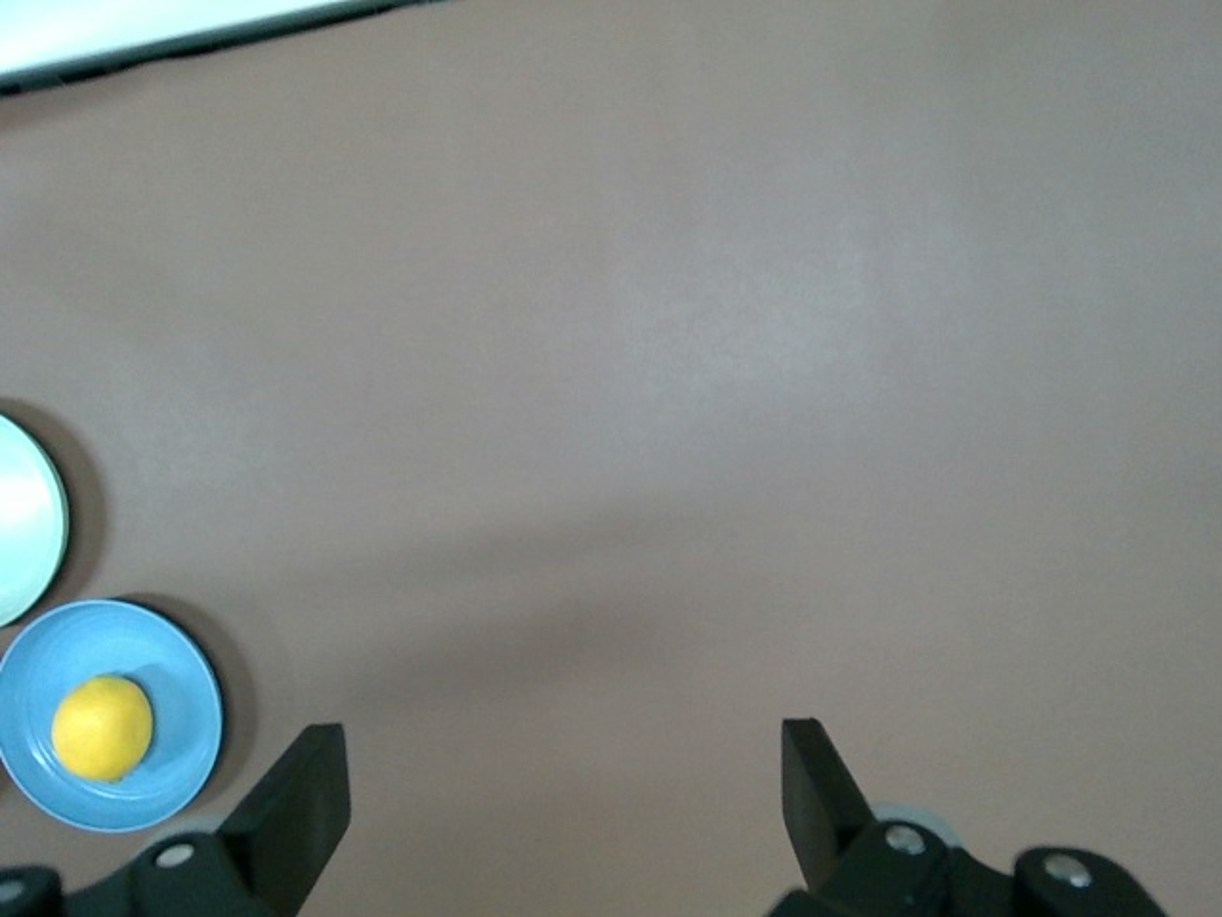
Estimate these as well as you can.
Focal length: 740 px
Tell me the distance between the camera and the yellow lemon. 580 millimetres.
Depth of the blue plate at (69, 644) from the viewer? 628 millimetres.
